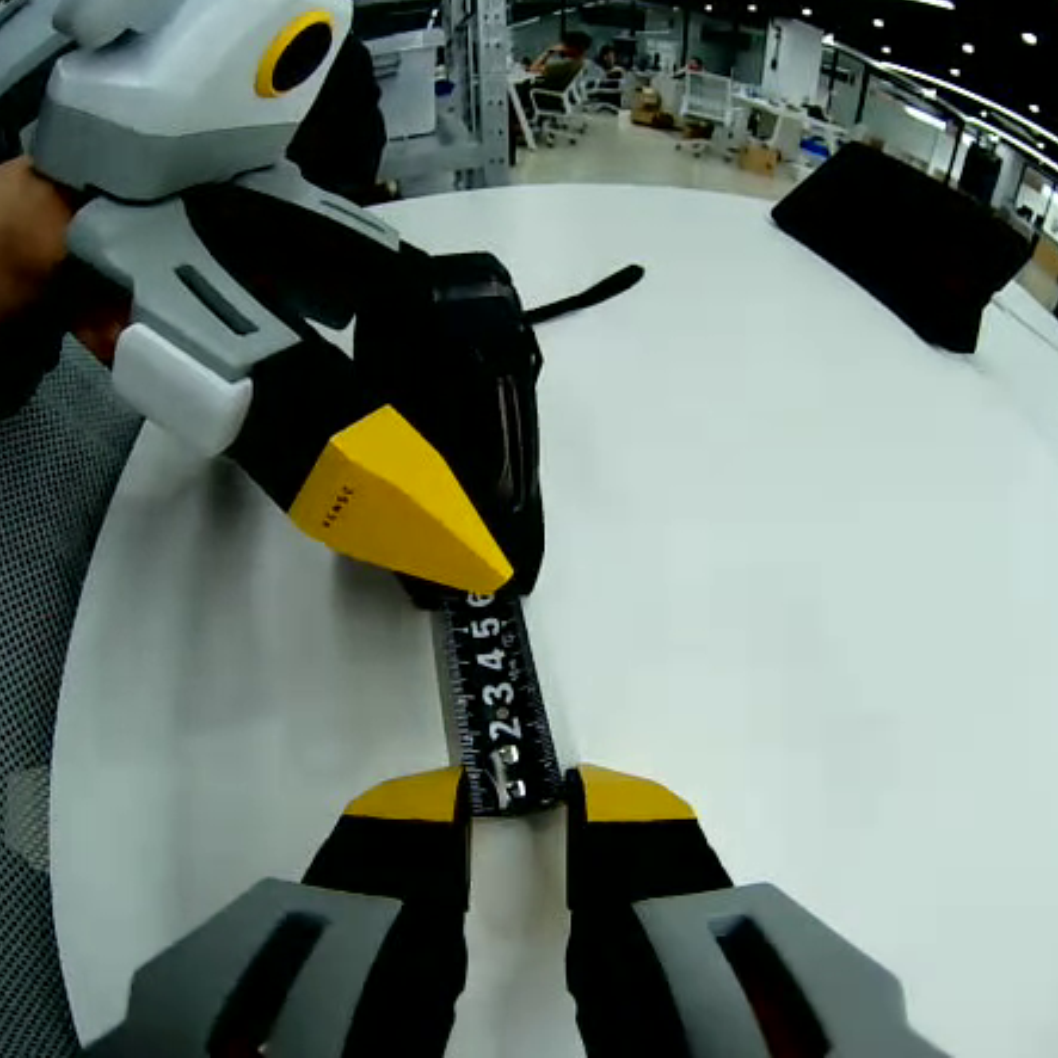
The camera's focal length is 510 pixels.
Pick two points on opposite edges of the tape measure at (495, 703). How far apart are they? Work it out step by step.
Actual size ≈ 2.6 cm
Endpoints: (449, 715), (542, 692)
Apparent size = √((542 - 449)² + (715 - 692)²) = 96 px
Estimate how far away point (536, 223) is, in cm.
35.0
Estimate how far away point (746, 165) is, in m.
2.751
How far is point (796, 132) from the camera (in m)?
2.528
